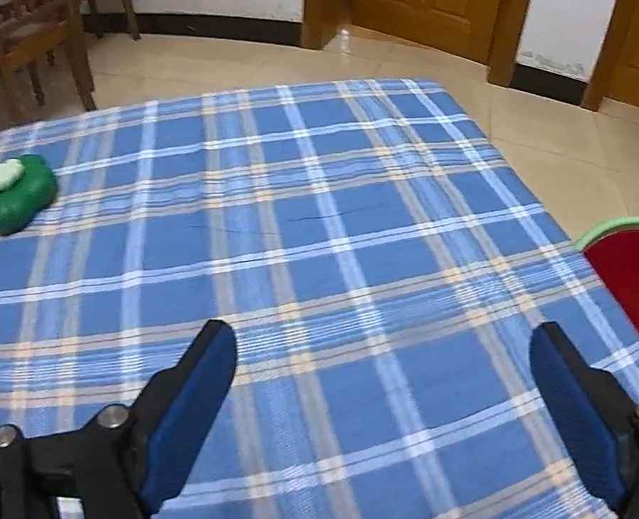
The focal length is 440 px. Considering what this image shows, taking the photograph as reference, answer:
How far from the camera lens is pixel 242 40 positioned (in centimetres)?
197.9

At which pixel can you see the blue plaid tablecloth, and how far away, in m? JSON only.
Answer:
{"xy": [279, 236], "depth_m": 0.320}

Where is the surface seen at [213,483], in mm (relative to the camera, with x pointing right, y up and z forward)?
(-59, -118, 204)

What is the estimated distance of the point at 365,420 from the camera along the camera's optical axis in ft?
0.748

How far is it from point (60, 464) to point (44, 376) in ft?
0.719

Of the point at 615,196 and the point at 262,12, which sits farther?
the point at 262,12

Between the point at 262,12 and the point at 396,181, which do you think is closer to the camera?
the point at 396,181

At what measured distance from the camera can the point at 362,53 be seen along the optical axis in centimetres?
187.9

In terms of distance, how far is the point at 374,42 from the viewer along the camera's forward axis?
1967 mm

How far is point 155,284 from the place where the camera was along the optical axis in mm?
290

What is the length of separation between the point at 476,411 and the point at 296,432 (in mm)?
101

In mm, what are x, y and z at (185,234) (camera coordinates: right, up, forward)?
(-103, 17, 322)

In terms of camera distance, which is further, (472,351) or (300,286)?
(300,286)

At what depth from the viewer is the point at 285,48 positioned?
6.274ft

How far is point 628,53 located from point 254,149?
2.081 metres

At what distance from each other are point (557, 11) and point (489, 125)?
61.4 centimetres

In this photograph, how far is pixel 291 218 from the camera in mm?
333

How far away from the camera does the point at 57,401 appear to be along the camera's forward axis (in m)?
0.228
